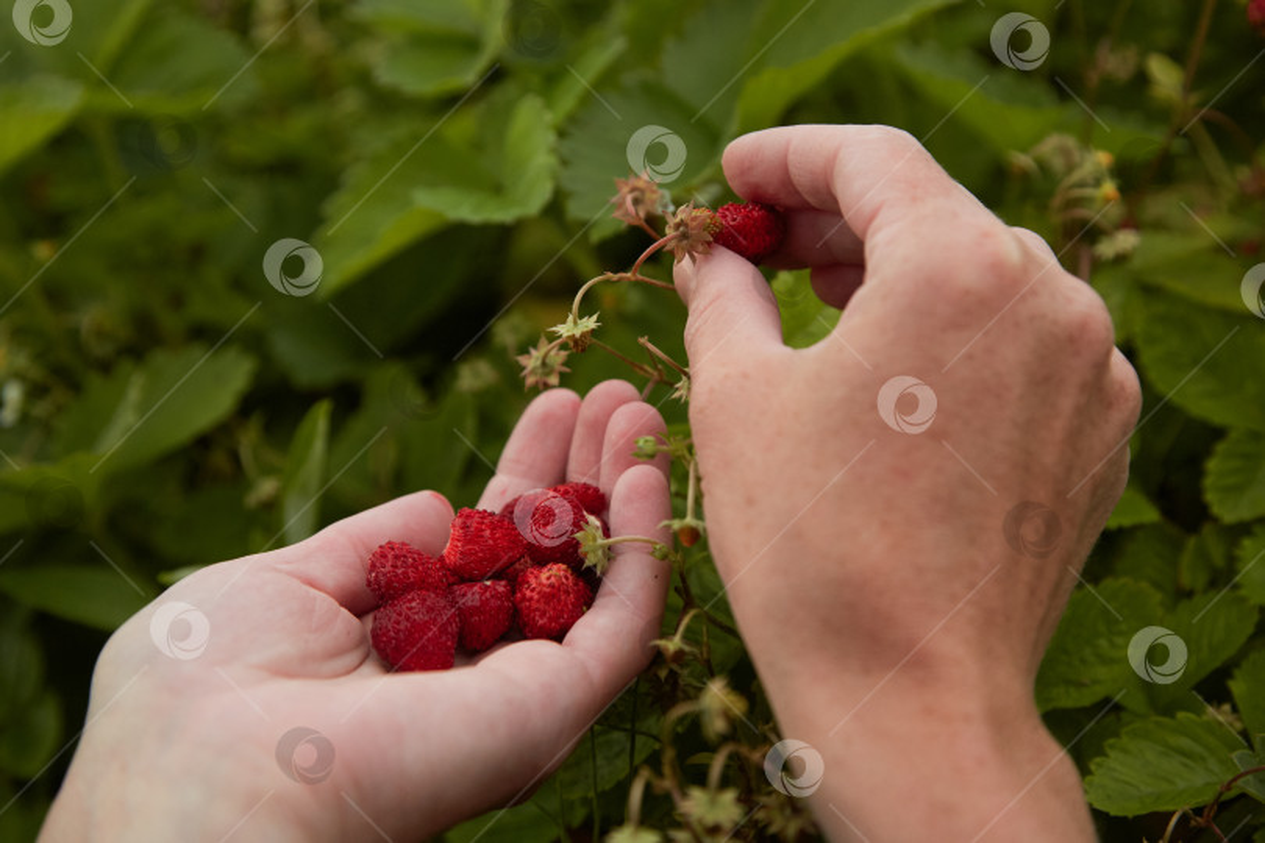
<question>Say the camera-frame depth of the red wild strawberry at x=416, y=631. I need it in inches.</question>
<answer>10.2in</answer>
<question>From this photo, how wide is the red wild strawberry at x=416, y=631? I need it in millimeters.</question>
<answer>15mm</answer>
